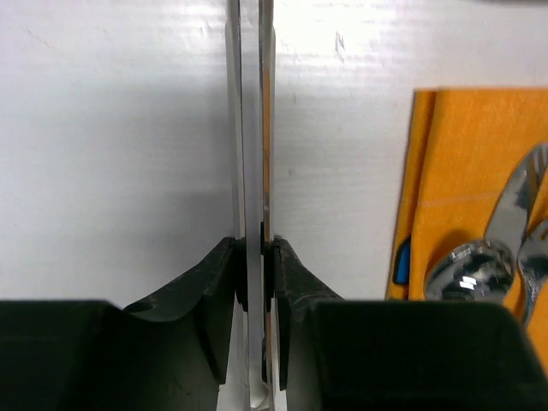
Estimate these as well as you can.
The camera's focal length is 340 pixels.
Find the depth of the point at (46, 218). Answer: 13.6 centimeters
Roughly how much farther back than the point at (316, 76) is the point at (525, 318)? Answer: 3.8 centimeters
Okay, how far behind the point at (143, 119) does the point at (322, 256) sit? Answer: 2.5 centimeters
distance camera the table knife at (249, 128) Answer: 12.9 centimeters
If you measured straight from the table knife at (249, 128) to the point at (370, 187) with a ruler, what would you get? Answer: 5.5 centimeters
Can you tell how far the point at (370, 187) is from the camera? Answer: 14.0 centimeters
